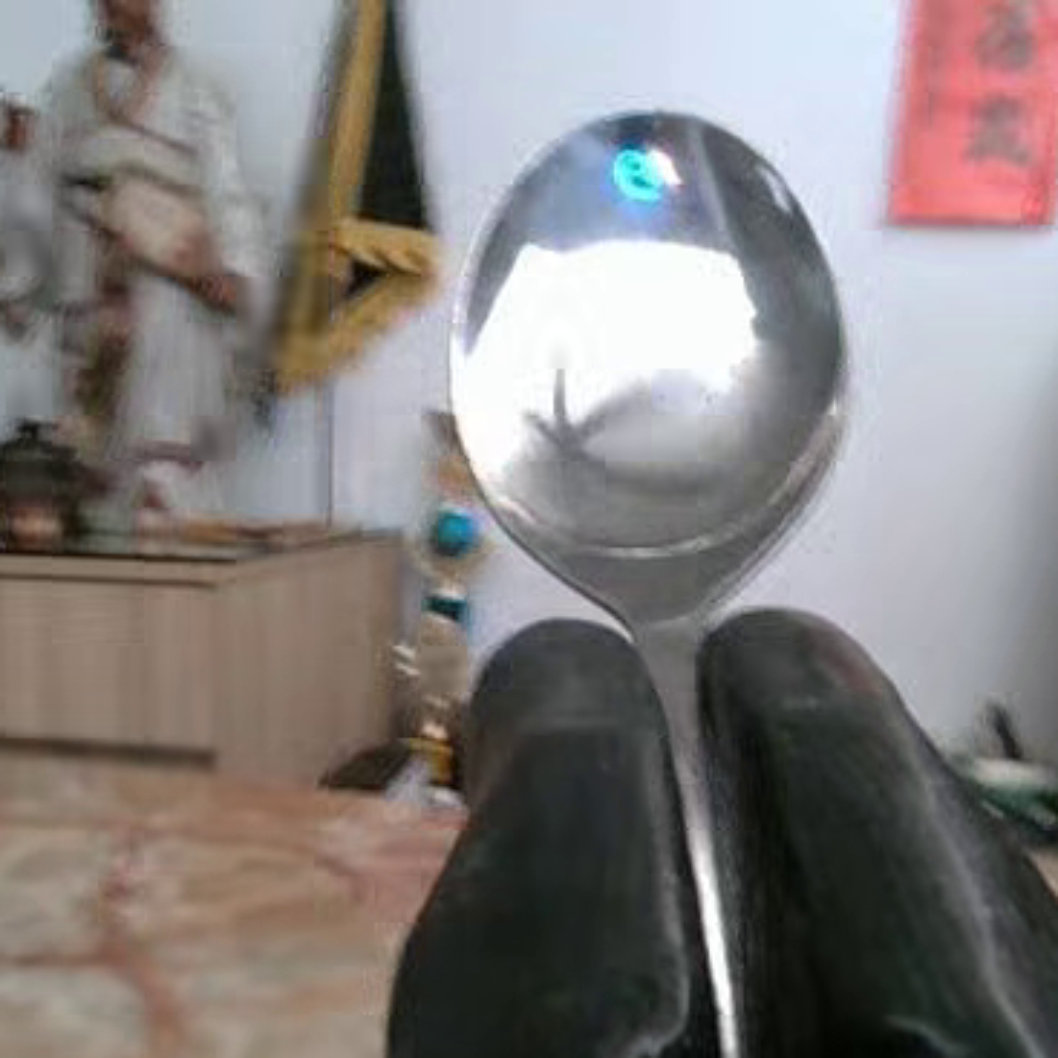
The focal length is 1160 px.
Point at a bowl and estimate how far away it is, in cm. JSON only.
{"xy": [650, 370], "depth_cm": 11.6}
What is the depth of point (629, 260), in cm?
11.7
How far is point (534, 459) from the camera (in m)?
0.119
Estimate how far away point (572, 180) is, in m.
0.120
